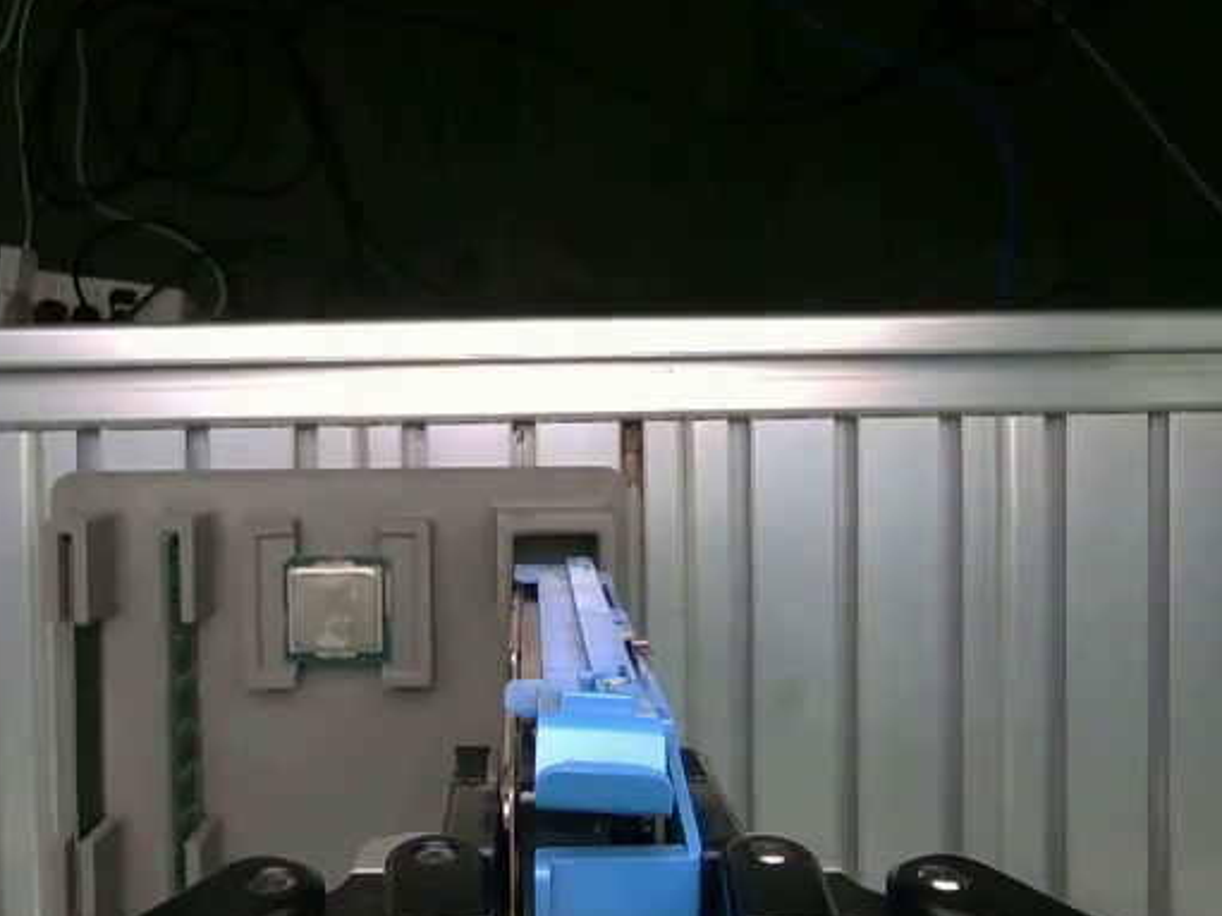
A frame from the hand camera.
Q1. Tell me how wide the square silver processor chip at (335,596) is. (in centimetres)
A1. 3 centimetres

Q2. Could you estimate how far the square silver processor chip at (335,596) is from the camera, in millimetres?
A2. 326 millimetres

